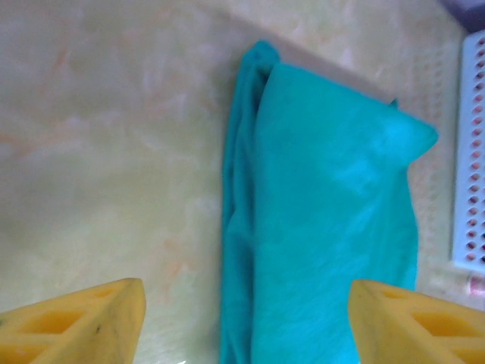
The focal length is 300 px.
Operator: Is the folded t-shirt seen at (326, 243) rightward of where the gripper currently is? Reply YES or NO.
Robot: YES
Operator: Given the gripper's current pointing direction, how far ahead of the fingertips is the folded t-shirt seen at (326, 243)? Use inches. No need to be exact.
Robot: roughly 2 in
